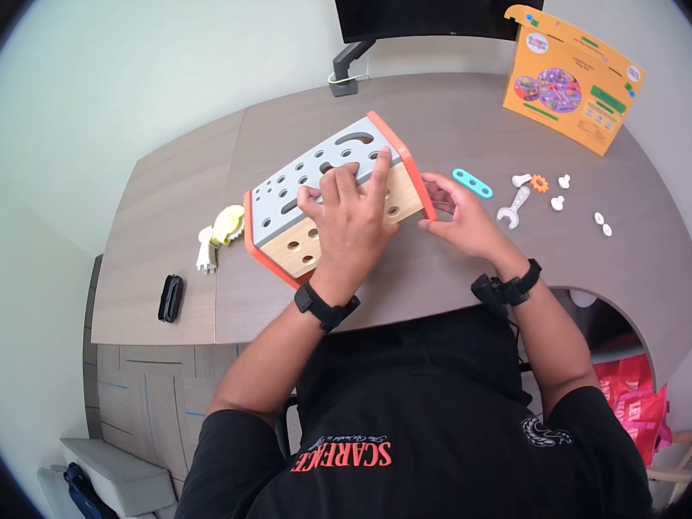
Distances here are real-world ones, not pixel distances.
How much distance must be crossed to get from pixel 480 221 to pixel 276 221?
0.268 m

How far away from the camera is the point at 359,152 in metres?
0.328

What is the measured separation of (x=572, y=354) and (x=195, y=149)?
109.8cm

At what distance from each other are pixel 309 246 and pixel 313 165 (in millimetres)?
118

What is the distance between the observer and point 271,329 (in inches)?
12.78

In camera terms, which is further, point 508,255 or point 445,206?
point 445,206

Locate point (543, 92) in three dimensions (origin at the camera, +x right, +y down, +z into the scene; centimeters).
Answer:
(57.7, -48.7, 49.7)

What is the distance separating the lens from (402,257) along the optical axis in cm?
47.4

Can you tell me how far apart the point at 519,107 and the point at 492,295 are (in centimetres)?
65.6

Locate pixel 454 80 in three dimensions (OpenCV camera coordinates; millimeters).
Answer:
(374, -622, 712)

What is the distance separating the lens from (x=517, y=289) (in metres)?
0.293

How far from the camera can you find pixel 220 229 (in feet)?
1.783

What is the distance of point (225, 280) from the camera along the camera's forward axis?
1.762 ft

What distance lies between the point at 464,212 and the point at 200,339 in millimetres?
541

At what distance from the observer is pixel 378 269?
0.475 m

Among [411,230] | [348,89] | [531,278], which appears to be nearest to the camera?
[531,278]

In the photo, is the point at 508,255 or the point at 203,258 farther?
the point at 203,258

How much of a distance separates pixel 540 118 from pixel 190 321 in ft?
3.649

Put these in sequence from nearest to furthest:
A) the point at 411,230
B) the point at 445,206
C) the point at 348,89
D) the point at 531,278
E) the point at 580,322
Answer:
the point at 531,278
the point at 445,206
the point at 411,230
the point at 348,89
the point at 580,322

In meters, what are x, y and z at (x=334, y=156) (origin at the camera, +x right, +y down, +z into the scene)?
(-0.016, -0.141, 0.348)

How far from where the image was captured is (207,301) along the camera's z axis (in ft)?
1.693

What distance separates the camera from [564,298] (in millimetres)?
977

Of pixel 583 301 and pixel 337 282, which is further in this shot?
pixel 583 301
